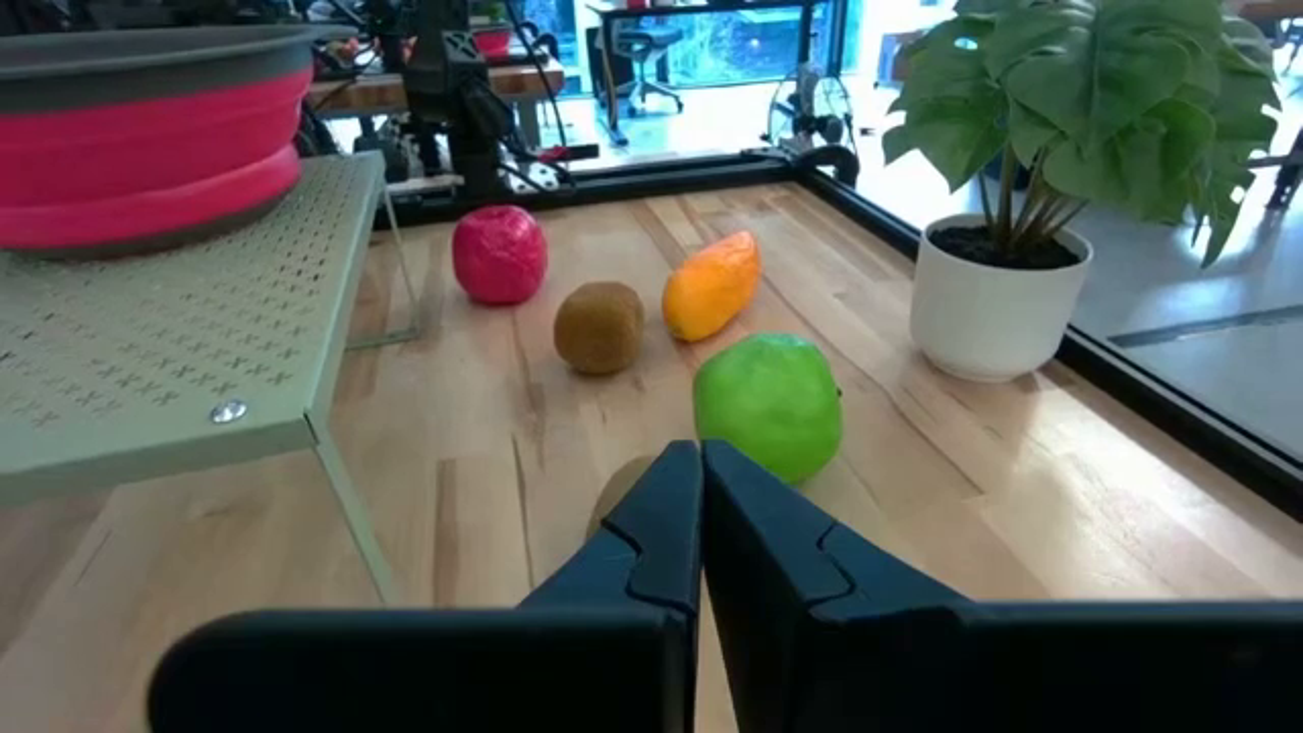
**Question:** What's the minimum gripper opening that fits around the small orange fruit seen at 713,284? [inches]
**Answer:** Side to side, the width of the small orange fruit seen at 713,284 is about 2.1 in.

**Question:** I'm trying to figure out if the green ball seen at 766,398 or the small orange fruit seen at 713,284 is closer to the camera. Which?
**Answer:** Of the green ball seen at 766,398 and the small orange fruit seen at 713,284, nearest the camera position is the green ball.

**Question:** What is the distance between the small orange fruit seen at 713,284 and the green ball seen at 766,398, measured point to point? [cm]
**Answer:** The actual distance between the small orange fruit seen at 713,284 and the green ball seen at 766,398 is close to 17.2 cm.

